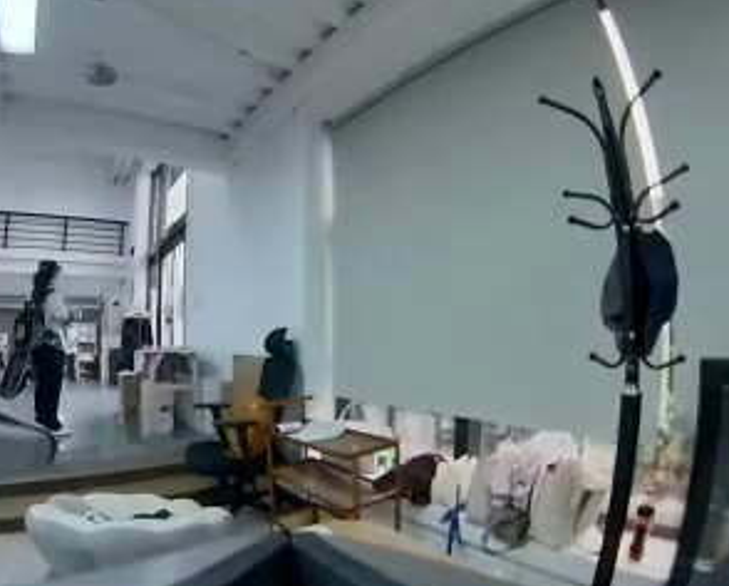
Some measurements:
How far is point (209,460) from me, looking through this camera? 1.85 meters
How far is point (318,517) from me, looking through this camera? 1.84 meters
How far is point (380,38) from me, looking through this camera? 1.87 meters
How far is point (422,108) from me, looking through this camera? 2.00 meters
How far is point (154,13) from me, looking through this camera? 1.69 meters
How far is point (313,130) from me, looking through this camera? 2.50 meters
